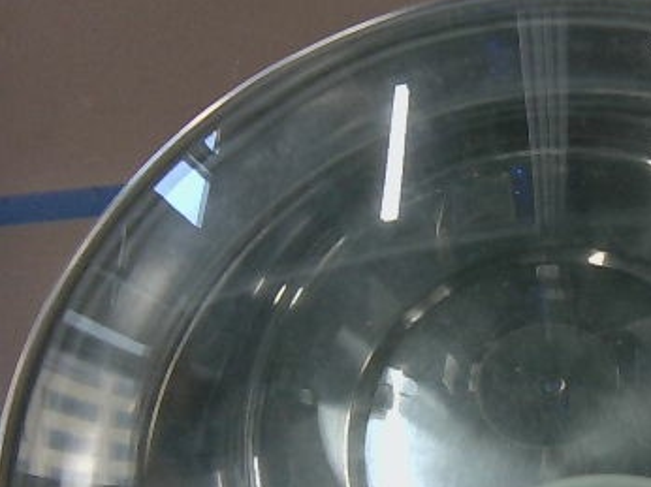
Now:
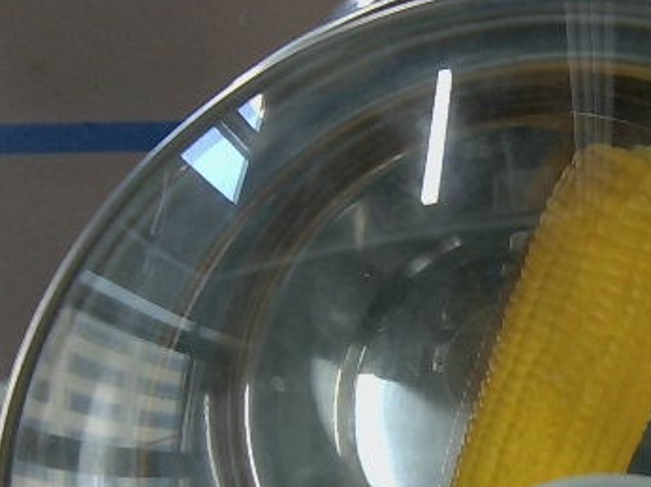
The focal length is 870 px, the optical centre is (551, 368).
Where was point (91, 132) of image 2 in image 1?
[102, 195]
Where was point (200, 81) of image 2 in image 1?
hidden
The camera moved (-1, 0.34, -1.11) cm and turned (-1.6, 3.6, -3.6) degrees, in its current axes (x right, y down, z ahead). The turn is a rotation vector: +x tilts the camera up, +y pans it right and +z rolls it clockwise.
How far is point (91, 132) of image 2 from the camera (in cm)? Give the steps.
Match in image 1: (102, 195)
Lens distortion: small
Corrected for the turn = (102, 195) rotated by (1.6, -3.6, 3.6) degrees = (40, 132)
Shift in x = 40 - 91 = -51 px
Pixels from centre = 40 - 551 = -511 px
Depth = (focal length × move right - pixels from centre × move ahead) / shift = (870 × (-1) - (-511) × (-1.11)) / (-51) = (-870 - 567.21) / (-51) = -1437.21 / (-51) = 28.2 cm
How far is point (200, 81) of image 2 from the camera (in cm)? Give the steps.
Match in image 1: hidden, so can't triangulate
Estimated depth ≈ 29.1 cm
